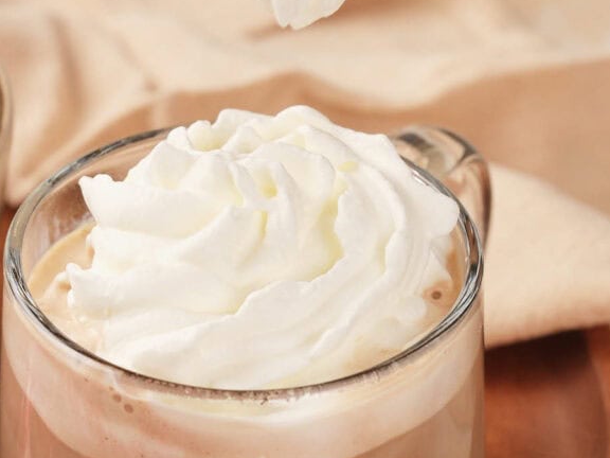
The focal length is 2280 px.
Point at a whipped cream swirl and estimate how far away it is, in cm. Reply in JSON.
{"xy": [262, 253], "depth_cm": 38.6}
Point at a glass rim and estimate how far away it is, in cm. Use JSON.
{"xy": [225, 393], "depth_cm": 36.6}
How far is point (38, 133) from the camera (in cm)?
57.5
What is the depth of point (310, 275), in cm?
38.7
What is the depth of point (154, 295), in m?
0.382
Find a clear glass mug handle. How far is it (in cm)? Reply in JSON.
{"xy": [450, 168], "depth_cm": 47.2}
